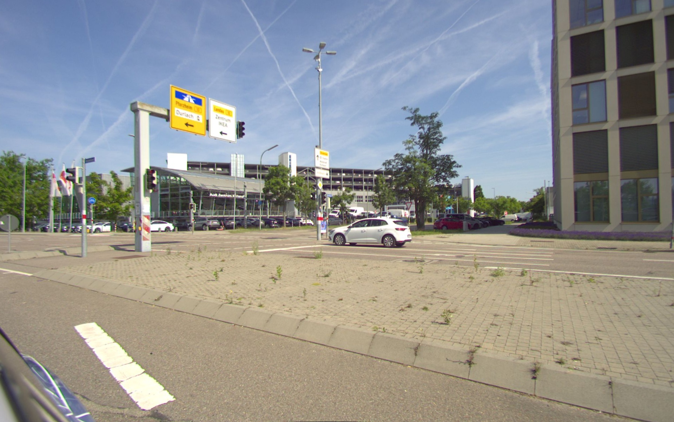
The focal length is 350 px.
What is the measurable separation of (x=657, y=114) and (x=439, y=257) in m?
22.7

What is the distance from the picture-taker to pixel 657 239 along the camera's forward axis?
20212 millimetres

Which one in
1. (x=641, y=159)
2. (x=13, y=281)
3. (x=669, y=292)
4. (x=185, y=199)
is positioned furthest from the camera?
(x=185, y=199)

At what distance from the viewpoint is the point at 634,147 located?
2405 cm

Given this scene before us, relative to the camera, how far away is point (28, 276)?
347 inches

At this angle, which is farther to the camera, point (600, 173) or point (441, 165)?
point (441, 165)

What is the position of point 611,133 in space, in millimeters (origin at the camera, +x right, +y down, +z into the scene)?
(19649, -5208, 24632)

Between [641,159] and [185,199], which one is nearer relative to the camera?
[641,159]

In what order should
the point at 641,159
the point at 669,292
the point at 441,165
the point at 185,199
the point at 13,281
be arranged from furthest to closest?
the point at 185,199 > the point at 441,165 > the point at 641,159 > the point at 13,281 > the point at 669,292

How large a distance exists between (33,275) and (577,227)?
3044 centimetres

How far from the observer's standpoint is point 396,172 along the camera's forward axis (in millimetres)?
34271

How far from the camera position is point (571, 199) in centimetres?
2575

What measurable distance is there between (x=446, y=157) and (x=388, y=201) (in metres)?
28.6

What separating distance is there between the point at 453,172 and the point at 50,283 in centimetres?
3034

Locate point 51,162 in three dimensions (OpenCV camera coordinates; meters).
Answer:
(-46.97, -7.58, 58.61)

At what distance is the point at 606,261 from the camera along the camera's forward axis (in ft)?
34.5

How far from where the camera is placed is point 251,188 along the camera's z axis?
2862 inches

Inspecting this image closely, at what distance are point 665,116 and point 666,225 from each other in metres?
6.98

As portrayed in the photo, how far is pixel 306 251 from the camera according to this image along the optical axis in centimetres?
1485

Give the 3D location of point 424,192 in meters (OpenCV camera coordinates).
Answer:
(8.31, -1.50, 31.45)

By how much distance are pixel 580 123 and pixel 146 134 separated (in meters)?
28.5

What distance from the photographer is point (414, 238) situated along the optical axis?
53.1ft

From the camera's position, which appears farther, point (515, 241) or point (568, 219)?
point (568, 219)
